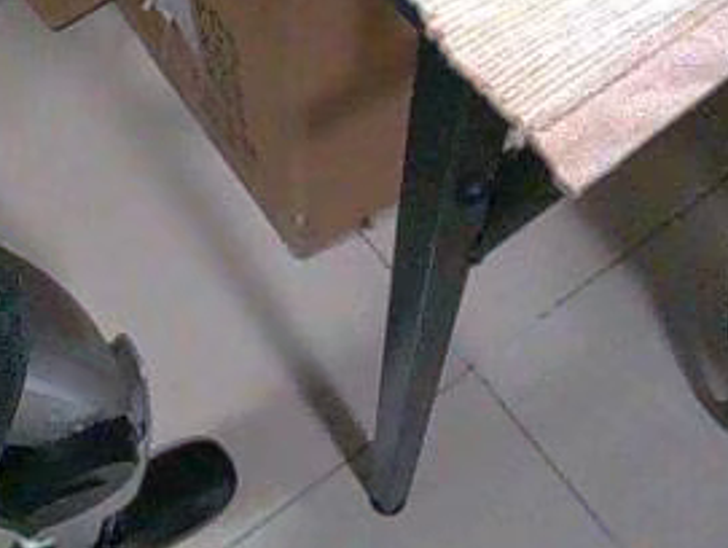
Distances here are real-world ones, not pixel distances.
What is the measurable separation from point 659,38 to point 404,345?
12.31 inches

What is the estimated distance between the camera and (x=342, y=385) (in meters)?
0.822

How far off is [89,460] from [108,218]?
43.9cm

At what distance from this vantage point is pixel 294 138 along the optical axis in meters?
0.680

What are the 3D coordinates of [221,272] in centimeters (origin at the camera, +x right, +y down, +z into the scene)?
(-11.4, -0.1, 85.9)

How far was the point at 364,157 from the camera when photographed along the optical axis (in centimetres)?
75.3

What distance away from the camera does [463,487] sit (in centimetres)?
79.5

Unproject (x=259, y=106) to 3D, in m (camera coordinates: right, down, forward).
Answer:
(-0.068, -0.108, 0.695)

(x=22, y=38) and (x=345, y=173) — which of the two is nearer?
(x=345, y=173)

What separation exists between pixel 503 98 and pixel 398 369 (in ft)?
1.125

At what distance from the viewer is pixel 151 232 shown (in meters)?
0.872

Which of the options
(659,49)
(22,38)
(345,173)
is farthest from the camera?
(22,38)

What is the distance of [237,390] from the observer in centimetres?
81.8

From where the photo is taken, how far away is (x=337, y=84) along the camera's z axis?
0.651 meters

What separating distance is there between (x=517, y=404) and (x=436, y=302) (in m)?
0.407

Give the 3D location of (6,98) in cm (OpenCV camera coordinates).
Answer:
(-31.3, -15.4, 92.8)

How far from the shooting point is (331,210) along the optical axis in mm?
805

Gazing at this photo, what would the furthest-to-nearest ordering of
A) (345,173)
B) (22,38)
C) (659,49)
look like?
(22,38) → (345,173) → (659,49)

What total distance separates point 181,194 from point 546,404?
0.335 metres

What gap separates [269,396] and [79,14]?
0.391 m

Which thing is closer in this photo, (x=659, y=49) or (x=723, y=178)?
(x=659, y=49)

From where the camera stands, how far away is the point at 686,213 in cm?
90.4
